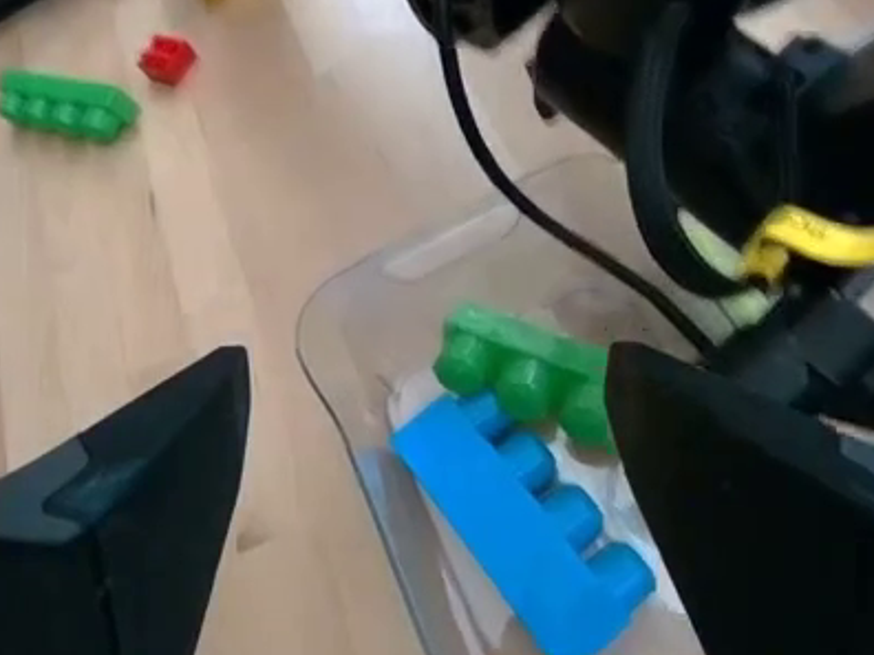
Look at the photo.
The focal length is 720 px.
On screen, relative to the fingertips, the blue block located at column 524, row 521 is lower.
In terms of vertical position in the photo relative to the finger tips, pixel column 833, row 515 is further down.
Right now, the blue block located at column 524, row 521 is 244 mm from the gripper tips.
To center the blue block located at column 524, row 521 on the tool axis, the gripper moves 63 mm to the right and 166 mm down.
